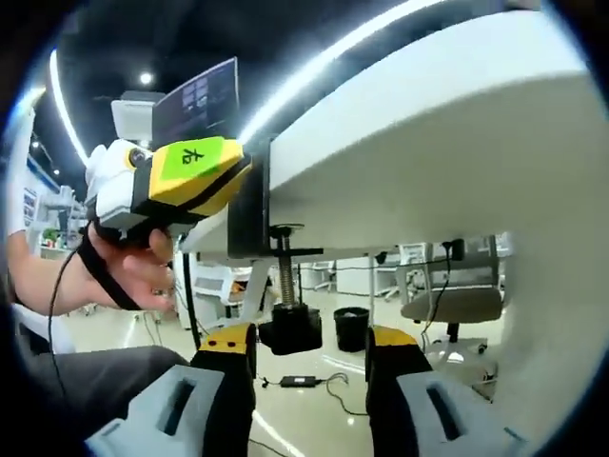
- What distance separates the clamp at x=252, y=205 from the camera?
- The camera is 9.0 centimetres from the clamp at x=252, y=205.
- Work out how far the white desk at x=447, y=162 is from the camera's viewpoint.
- Around 5.3 centimetres.
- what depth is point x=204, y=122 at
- 72.6 centimetres or so.
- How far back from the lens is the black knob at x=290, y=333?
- 10.0 centimetres.
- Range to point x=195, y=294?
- Maybe 137.0 centimetres.
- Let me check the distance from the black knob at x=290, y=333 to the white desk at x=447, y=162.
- About 10.9 centimetres, straight-line.
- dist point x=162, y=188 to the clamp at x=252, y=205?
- Around 4.5 centimetres, point to point.
